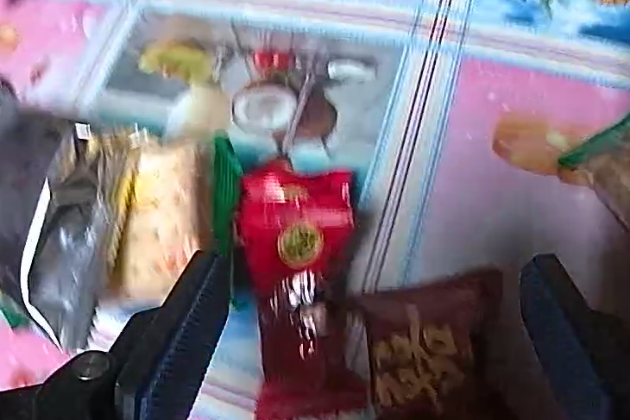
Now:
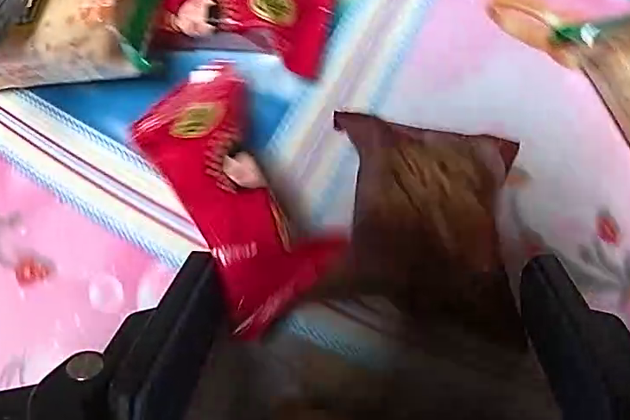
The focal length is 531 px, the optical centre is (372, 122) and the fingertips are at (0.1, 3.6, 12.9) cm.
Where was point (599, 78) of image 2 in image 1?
[604, 191]
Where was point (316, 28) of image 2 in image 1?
[342, 226]
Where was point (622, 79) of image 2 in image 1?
[621, 187]
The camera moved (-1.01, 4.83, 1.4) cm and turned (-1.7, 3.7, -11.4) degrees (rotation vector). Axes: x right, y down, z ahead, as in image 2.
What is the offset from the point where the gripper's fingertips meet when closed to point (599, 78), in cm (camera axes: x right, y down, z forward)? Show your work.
Match in image 1: (604, 191)
Lens distortion: too large to triangulate
Depth by eye: about 15.9 cm
Right of the camera: about 7.3 cm
Down from the camera: about -1.4 cm
Offset = (right, down, depth) - fingertips = (7.3, -1.4, 15.9) - (0.1, 3.6, 12.9) = (7.2, -5.0, 3.0) cm
Between the fingers? no
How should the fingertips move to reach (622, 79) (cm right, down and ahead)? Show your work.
Match in image 1: (621, 187)
Lens distortion: too large to triangulate
Depth by eye: about 14.8 cm
Right of the camera: about 7.6 cm
Down from the camera: about -1.3 cm
Offset = (right, down, depth) - fingertips = (7.6, -1.3, 14.8) - (0.1, 3.6, 12.9) = (7.5, -4.9, 1.9) cm
Between the fingers? no
